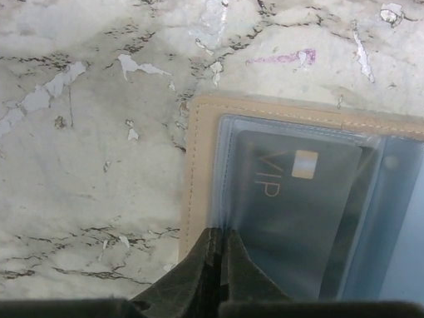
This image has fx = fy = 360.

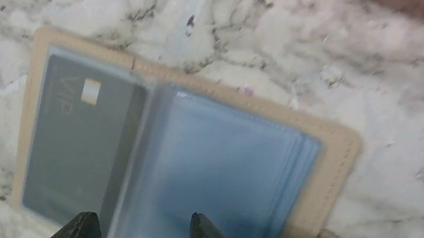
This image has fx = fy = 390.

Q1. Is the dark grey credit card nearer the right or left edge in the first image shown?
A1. right

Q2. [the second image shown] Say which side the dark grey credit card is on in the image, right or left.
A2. left

